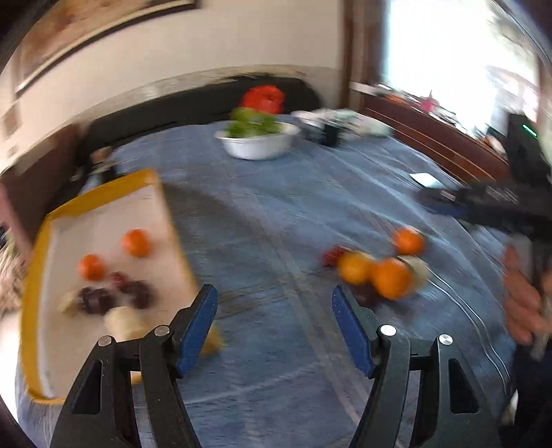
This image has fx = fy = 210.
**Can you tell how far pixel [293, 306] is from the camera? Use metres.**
0.181 m.

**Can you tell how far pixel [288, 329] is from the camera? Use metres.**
0.164 m.

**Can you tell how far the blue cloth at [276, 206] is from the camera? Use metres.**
0.278 m.

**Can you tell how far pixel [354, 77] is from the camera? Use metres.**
1.268 m.

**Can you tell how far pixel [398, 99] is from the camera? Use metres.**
0.915 m.

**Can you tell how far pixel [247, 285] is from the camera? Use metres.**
0.198 m.

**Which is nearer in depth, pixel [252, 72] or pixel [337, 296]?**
Pixel [337, 296].

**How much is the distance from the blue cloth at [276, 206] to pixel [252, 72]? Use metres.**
1.612 m.

